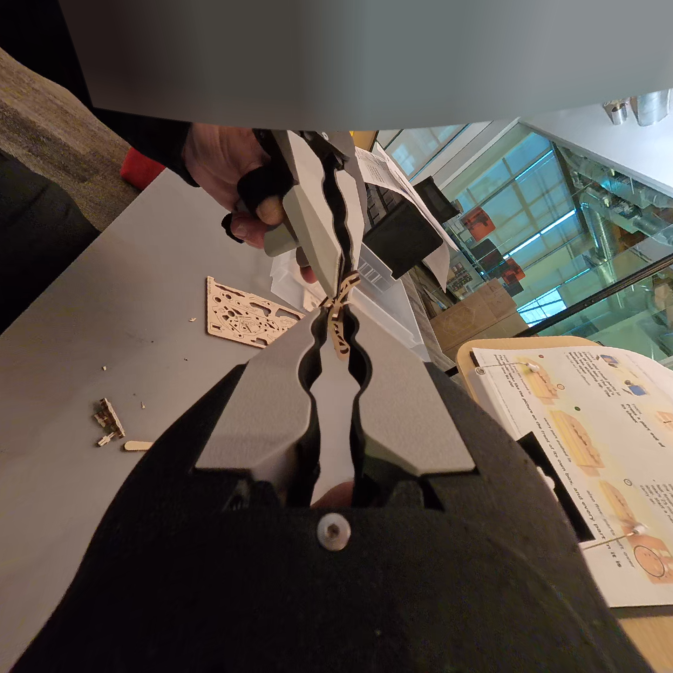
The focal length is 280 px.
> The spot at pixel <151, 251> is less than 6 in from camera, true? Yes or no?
no
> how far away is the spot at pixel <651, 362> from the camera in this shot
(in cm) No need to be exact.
It's roughly 44 cm from the lens.
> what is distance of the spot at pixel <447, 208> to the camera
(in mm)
About 1491 mm from the camera.
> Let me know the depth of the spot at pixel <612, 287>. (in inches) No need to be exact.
Maybe 59 in.
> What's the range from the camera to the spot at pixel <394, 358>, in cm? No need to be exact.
10 cm from the camera.
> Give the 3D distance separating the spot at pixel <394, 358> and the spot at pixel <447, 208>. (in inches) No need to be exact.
65 in
